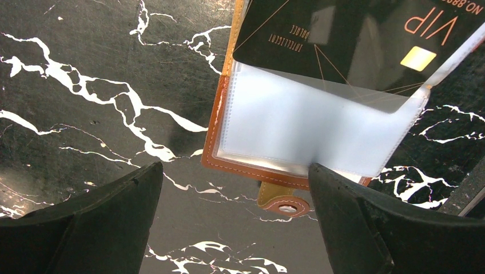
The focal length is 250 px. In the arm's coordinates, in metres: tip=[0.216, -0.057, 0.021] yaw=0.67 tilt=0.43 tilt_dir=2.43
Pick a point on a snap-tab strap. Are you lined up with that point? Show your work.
Snap-tab strap: at (277, 200)
Spot straight below the gripper: (234, 168)
Offset right in the image ≈ 0.027 m
Offset up in the image ≈ -0.020 m
Image right, in the arm's axes = (cos(yaw), sin(yaw)) = (cos(0.67), sin(0.67)) = (0.784, 0.621)
Image up, in the arm's axes = (-sin(yaw), cos(yaw)) = (-0.621, 0.784)
Move = offset right · image right + offset up · image up = 0.027 · (0.784, 0.621) + (-0.020) · (-0.621, 0.784) = (0.034, 0.001) m
New position = tip + move = (0.216, -0.057) + (0.034, 0.001) = (0.250, -0.056) m
Length of the move = √(0.034² + 0.001²) = 0.034 m
Lined up (within 0.02 m)? 0.034 ≥ 0.02, so no
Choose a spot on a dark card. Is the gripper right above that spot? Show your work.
Dark card: at (374, 45)
Spot straight below the gripper: (234, 168)
Offset right in the image ≈ 0.063 m
Offset up in the image ≈ 0.071 m
Image right, in the arm's axes = (cos(yaw), sin(yaw)) = (cos(0.67), sin(0.67)) = (0.784, 0.621)
Image up, in the arm's axes = (-sin(yaw), cos(yaw)) = (-0.621, 0.784)
Move = offset right · image right + offset up · image up = 0.063 · (0.784, 0.621) + 0.071 · (-0.621, 0.784) = (0.005, 0.095) m
New position = tip + move = (0.216, -0.057) + (0.005, 0.095) = (0.221, 0.038) m
Length of the move = √(0.005² + 0.095²) = 0.095 m
Lined up (within 0.02 m)? 0.095 ≥ 0.02, so no
